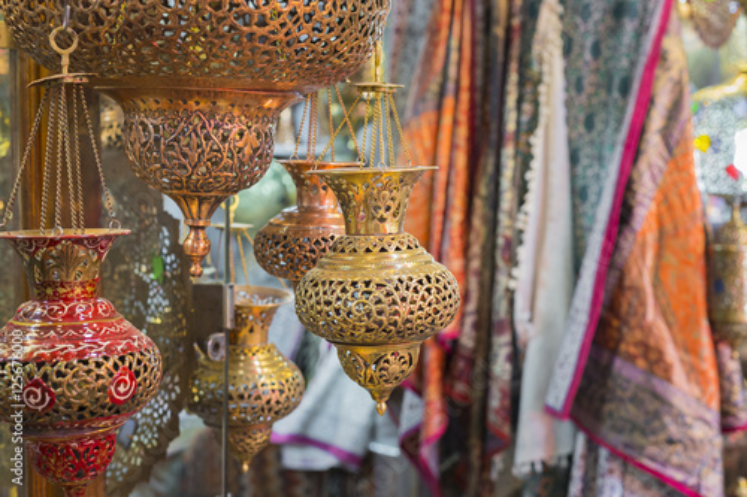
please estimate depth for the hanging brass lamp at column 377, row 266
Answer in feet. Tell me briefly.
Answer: Around 5.1 ft.
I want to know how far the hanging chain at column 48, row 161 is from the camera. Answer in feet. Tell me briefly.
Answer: Its depth is about 5.4 ft.
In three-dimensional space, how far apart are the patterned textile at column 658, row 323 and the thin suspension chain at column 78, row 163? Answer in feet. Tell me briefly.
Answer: 4.9 ft or so.
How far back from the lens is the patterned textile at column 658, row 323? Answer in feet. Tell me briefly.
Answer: Depth: 8.9 ft.
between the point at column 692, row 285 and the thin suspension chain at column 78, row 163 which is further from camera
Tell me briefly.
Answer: The point at column 692, row 285, it's more distant.
